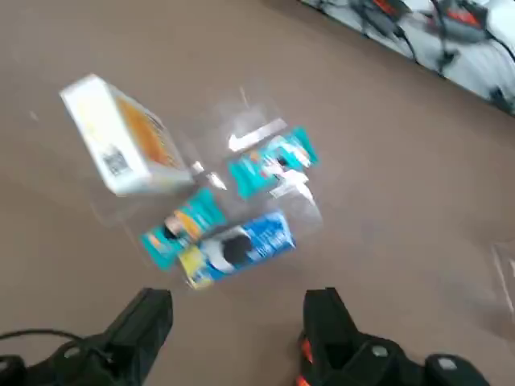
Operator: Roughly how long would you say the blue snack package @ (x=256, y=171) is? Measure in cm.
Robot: 11.9
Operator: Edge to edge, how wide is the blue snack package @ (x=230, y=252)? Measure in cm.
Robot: 6.7
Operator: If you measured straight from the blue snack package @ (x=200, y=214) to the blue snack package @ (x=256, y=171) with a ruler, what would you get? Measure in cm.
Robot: 10.0
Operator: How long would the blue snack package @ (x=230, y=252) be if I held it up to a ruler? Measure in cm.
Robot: 17.8
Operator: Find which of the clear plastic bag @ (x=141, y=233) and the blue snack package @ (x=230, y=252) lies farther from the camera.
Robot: clear plastic bag
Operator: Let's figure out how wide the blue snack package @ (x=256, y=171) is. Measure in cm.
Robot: 5.2
